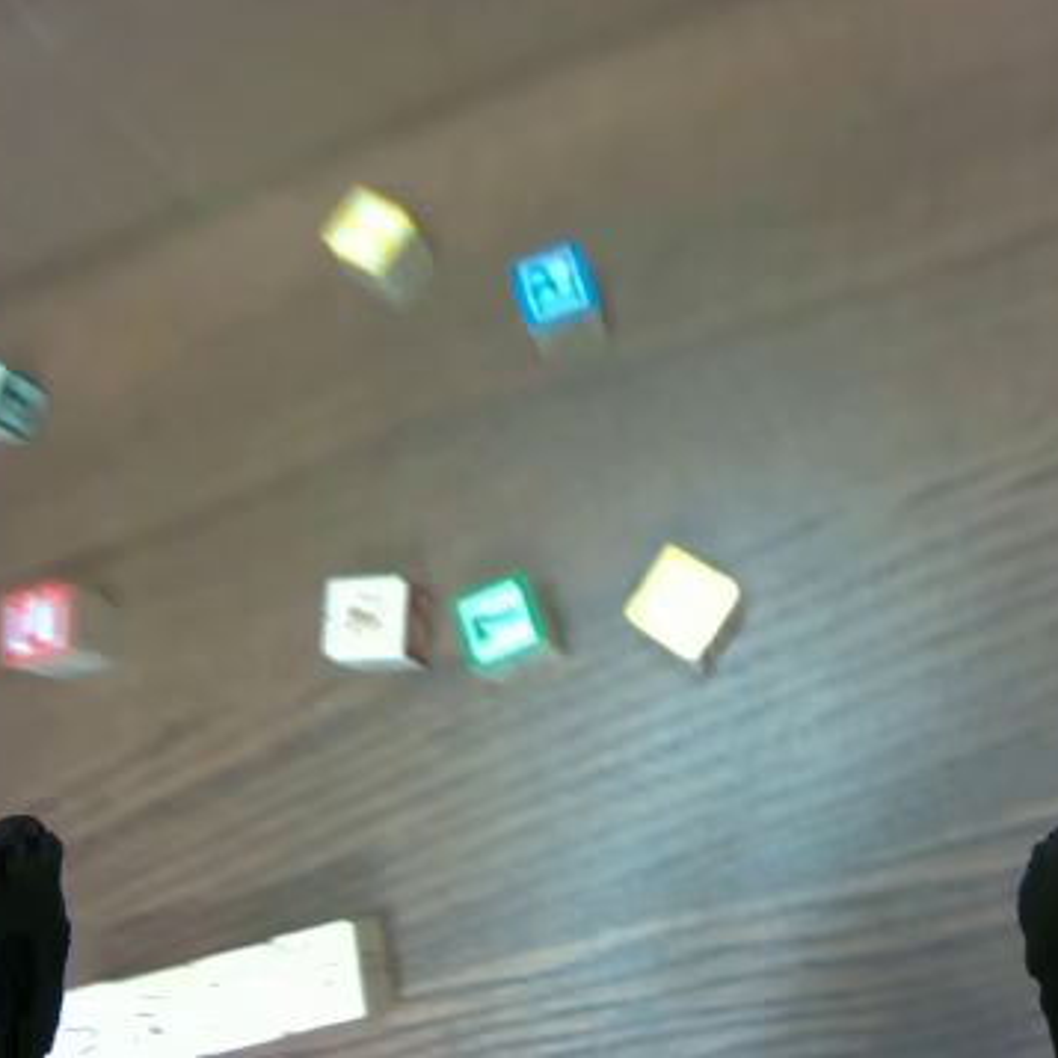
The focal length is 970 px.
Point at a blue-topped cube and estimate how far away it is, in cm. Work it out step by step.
Position in the image: (558, 300)
Edges: (543, 252), (575, 351)
Apparent size = √((575 − 543)² + (351 − 252)²) = 104 px
True size ≈ 4.2 cm
Depth = focal length × true size / apparent size = 970 × 4.2 / 104 = 39.2 cm
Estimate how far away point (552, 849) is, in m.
0.347
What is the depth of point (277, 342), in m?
0.446
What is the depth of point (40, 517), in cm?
44.7
